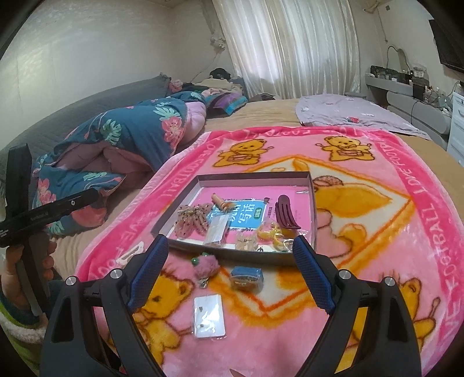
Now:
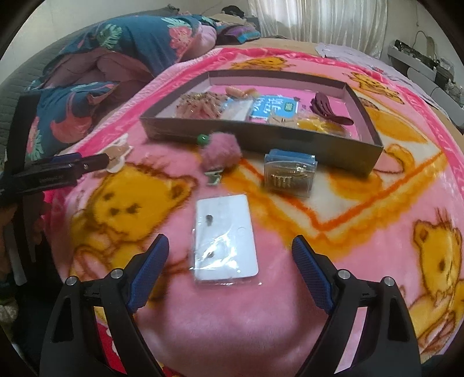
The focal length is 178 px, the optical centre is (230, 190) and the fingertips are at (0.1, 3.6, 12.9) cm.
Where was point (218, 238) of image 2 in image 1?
[205, 318]
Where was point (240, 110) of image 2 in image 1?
[219, 229]
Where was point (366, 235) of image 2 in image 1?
[296, 312]
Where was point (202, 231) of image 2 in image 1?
[197, 315]
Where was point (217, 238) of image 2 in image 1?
[204, 318]
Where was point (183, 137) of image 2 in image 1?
[182, 249]
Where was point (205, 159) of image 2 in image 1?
[197, 273]
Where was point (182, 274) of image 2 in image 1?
[188, 335]
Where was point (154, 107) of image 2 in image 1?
[159, 221]
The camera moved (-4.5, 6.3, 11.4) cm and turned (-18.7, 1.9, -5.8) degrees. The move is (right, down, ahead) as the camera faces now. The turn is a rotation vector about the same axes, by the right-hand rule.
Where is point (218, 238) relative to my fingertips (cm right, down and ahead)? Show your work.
Match in image 1: (205, 318)
Lens distortion: too large to triangulate
Depth by eye ≈ 11.7 cm
Right of the camera = (x - centre x) * depth / focal length = (218 - 230) * 11.7 / 178 = -0.8 cm
Down from the camera = (y - centre y) * depth / focal length = (238 - 190) * 11.7 / 178 = 3.2 cm
Offset = (right, down, depth) - fingertips = (-0.8, 3.2, 11.7) - (0.1, 3.6, 12.9) = (-0.9, -0.4, -1.2) cm
Would closing now pinch that exact spot? yes
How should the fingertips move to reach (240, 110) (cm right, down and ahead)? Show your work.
Match in image 1: (219, 229)
Lens distortion: too large to triangulate
Depth by eye ≈ 21.9 cm
Right of the camera ≈ 1.3 cm
Down from the camera ≈ -10.6 cm
Offset = (right, down, depth) - fingertips = (1.3, -10.6, 21.9) - (0.1, 3.6, 12.9) = (1.2, -14.2, 9.0) cm
Would closing now pinch that exact spot? no
